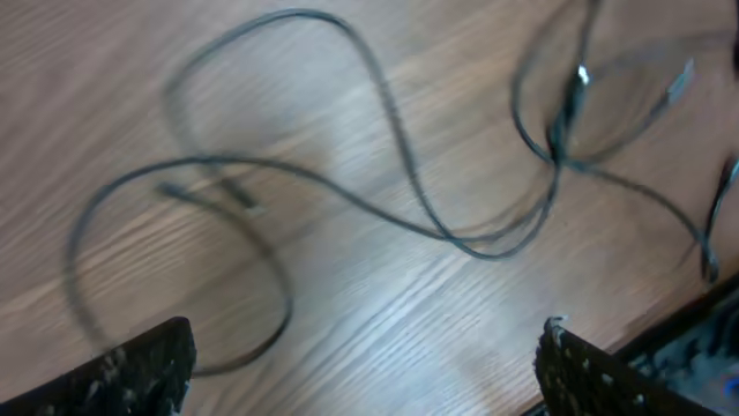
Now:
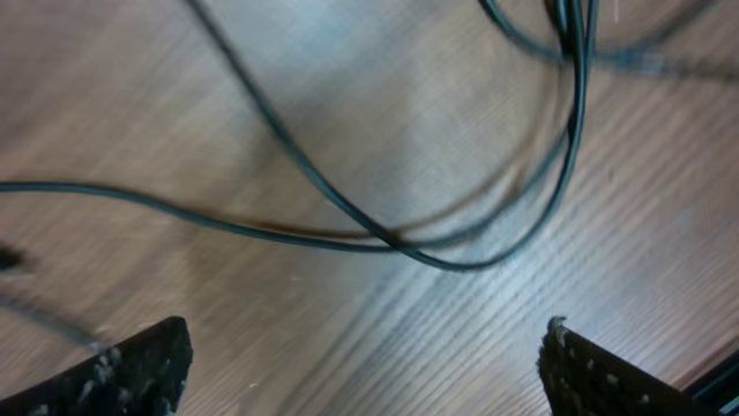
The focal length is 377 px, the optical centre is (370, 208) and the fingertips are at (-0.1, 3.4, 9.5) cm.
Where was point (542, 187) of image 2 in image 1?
[529, 222]
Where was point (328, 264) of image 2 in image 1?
[412, 242]
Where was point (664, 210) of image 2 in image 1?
[591, 249]
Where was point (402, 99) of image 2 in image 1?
[469, 162]
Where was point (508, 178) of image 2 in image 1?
[513, 214]
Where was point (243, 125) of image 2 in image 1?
[391, 158]
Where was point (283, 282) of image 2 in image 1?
[384, 248]
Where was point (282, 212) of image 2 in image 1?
[395, 208]
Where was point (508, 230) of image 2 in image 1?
[508, 242]
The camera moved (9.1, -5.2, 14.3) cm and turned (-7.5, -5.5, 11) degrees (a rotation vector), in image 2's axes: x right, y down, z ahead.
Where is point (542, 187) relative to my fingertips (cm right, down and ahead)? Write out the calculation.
In image 1: (529, 222)
Lens distortion: small
Without the rotation = (529, 222) rotated by (7.5, 5.5, -11) degrees = (570, 136)
Disparity in y = 136 - 187 = -51 px
Pixels from centre = 136 - 208 = -72 px
Depth = (focal length * move down - pixels from centre * move ahead) / disparity = (377 * (-5.2) - (-72) * 14.3) / (-51) = (-1960.4 - (-1029.6)) / (-51) = -930.8 / (-51) = 18.3 cm
Right of the camera = (x - centre x) * depth / focal length = (542 - 370) * 18.3 / 377 = 8.3 cm
Down from the camera = (y - centre y) * depth / focal length = (187 - 208) * 18.3 / 377 = -1.0 cm
Offset = (right, down, depth) - fingertips = (8.3, -1.0, 18.3) - (-0.1, 3.4, 9.5) = (8.4, -4.4, 8.8) cm
Is that point where the fingertips would close? no
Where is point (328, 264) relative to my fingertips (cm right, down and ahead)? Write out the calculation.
In image 1: (412, 242)
Lens distortion: small
Without the rotation = (412, 242) rotated by (7.5, 5.5, -11) degrees = (450, 181)
Disparity in x = 450 - 328 = 122 px
Pixels from centre = 450 - 370 = 80 px
Depth = (focal length * move right - pixels from centre * move ahead) / disparity = (377 * 9.1 - 80 * 14.3) / 122 = (3430.7 - 1144) / 122 = 2286.7 / 122 = 18.7 cm
Right of the camera = (x - centre x) * depth / focal length = (328 - 370) * 18.7 / 377 = -2.1 cm
Down from the camera = (y - centre y) * depth / focal length = (264 - 208) * 18.7 / 377 = 2.8 cm
Offset = (right, down, depth) - fingertips = (-2.1, 2.8, 18.7) - (-0.1, 3.4, 9.5) = (-2.0, -0.6, 9.2) cm
Is that point where the fingertips would close? no
